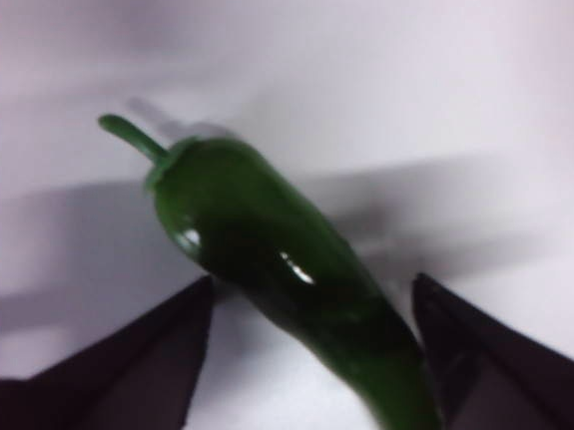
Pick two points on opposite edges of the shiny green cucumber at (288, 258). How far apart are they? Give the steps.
Physical span ≈ 3.0 cm
Edge pixels: (249, 299), (326, 219)
Span in pixels = √((326 − 249)² + (299 − 219)²) = 111 px
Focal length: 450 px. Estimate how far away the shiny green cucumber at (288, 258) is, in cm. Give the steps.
Distance = focal length × physical span / span in pixels = 450 × 3.0 / 111 = 12.2 cm
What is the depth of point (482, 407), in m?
0.091
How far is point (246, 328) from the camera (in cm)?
14.8
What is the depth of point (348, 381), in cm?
12.8
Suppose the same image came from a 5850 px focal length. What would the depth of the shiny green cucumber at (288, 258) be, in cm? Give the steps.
Distance = focal length × physical span / span in pixels = 5850 × 3.0 / 111 = 158.1 cm
